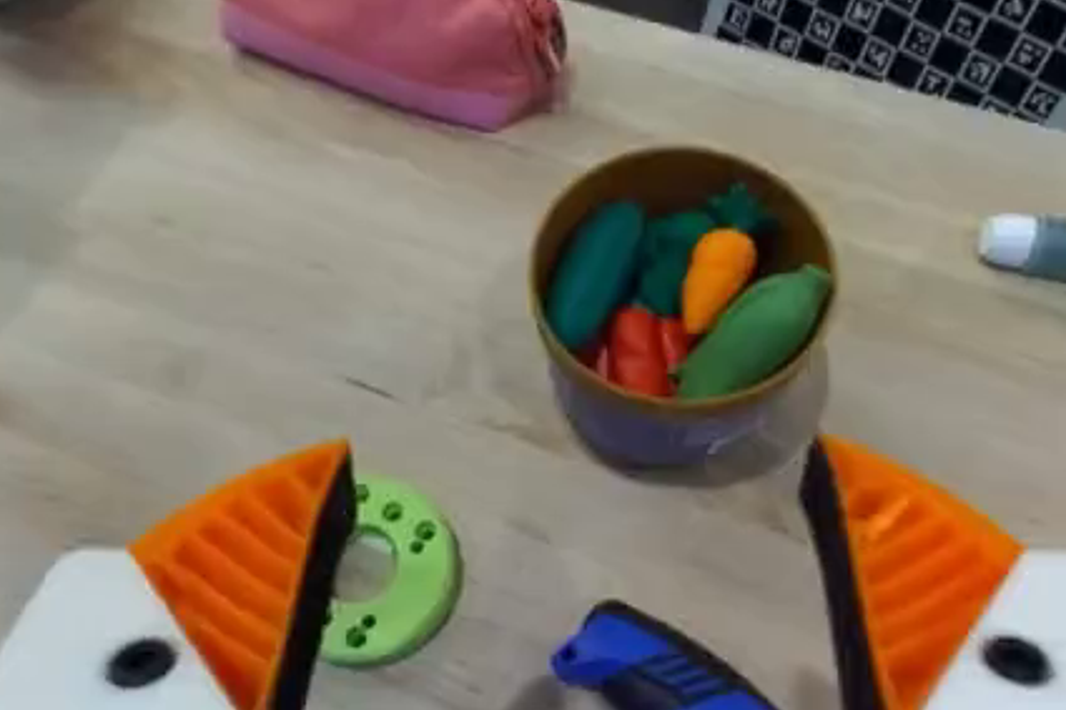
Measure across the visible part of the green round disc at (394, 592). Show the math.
Actual span ≈ 8.2 cm
Edges: (380, 663), (416, 491)
Apparent span = √((416 - 380)² + (663 - 491)²) = 176 px
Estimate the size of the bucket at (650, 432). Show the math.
Actual span ≈ 14.6 cm
Edges: (643, 152), (730, 443)
Apparent span = √((730 - 643)² + (443 - 152)²) = 304 px
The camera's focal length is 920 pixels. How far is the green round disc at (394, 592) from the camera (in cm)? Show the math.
Distance from the camera = focal length · actual span / apparent span = 920 · 8.2 / 176 = 42.9 cm
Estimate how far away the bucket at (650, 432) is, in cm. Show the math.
Distance from the camera = focal length · actual span / apparent span = 920 · 14.6 / 304 = 44.2 cm
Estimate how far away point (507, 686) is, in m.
0.43
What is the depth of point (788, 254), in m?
0.45
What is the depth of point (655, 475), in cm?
47.1
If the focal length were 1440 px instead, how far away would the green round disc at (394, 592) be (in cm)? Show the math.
Distance from the camera = focal length · actual span / apparent span = 1440 · 8.2 / 176 = 67.1 cm
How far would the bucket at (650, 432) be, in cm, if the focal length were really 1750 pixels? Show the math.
Distance from the camera = focal length · actual span / apparent span = 1750 · 14.6 / 304 = 84.0 cm
